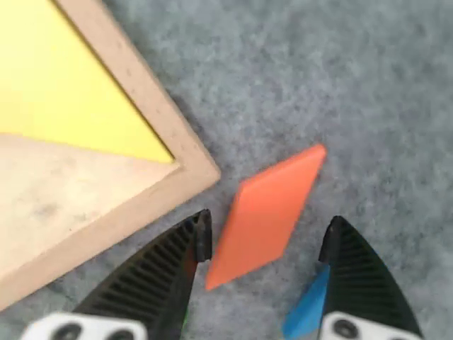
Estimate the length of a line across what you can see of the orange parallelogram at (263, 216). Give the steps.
Real size ≈ 2.7 cm
Endpoints: (233, 203), (293, 230)
Size in pixels = √((293 - 233)² + (230 - 203)²) = 66 px
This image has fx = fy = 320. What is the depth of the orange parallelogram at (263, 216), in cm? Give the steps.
Depth = focal length · real size / size in pixels = 320 · 2.7 / 66 = 13.1 cm
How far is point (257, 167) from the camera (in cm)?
12.9
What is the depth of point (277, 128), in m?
0.12
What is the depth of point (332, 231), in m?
0.11
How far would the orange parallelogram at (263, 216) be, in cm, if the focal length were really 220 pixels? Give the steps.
Depth = focal length · real size / size in pixels = 220 · 2.7 / 66 = 9.0 cm
